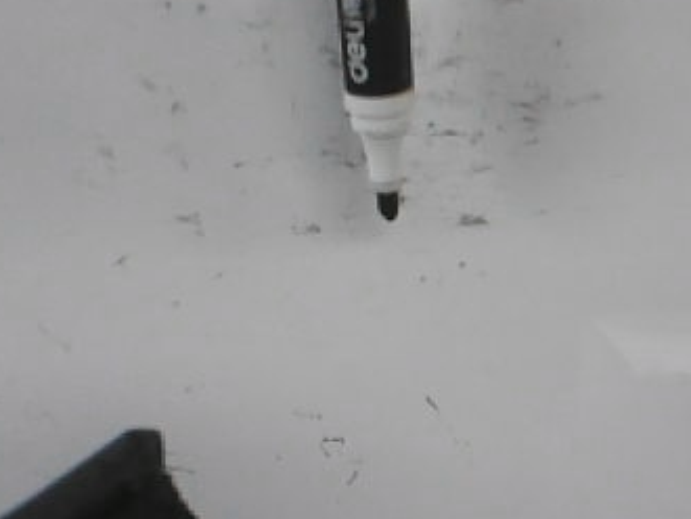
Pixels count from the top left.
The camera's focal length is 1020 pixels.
> From the camera, how far is the point at 122,499, in millimeters?
Roughly 101mm
> How far back from the lens is the point at 319,153, in millimeters?
Roughly 244mm
> Estimate the camera's range to the point at 197,199. Measure in millimeters.
Roughly 253mm
> I want to know how far the point at 76,40 is from the camera. Measure in millimeters.
Roughly 237mm
> What depth would a depth sensor at the camera report for the point at 535,350, in millimeters?
Roughly 266mm
